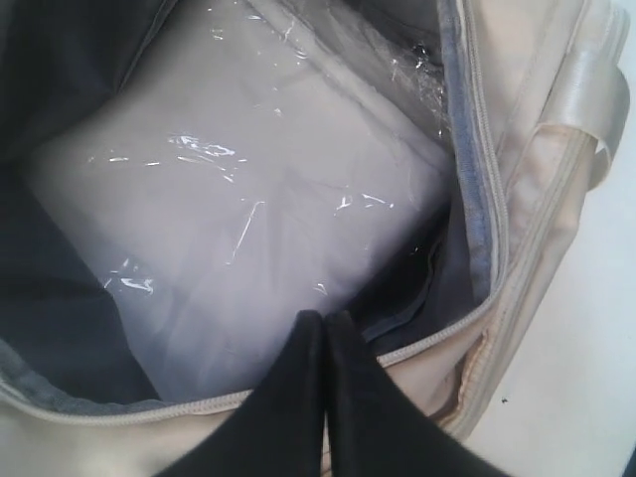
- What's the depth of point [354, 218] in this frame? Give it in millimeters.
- 292 millimeters or so.
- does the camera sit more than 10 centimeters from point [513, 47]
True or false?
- True
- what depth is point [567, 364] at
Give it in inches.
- It's roughly 11.9 inches from the lens.
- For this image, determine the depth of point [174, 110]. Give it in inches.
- Depth: 12.6 inches.
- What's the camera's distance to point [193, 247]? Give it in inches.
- It's about 11.6 inches away.
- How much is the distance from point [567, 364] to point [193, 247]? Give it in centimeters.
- Best guess: 23.9 centimeters.
